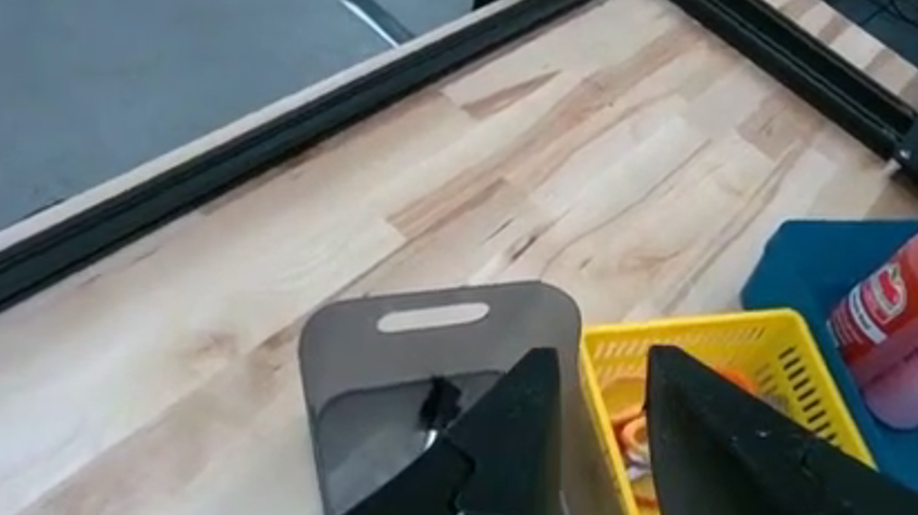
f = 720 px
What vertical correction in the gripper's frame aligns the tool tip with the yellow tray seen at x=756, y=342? down 0.148 m
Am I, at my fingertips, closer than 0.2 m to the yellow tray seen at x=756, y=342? no
